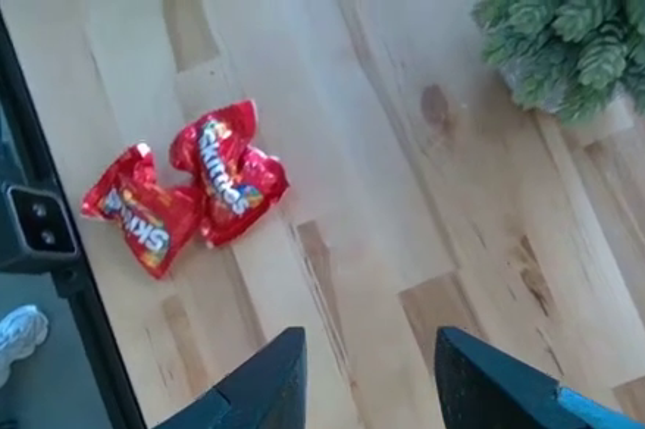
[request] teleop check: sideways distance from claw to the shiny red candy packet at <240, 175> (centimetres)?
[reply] Left: 6.9 cm.
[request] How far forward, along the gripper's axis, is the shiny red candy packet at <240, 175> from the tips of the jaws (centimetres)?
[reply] 19.9 cm.
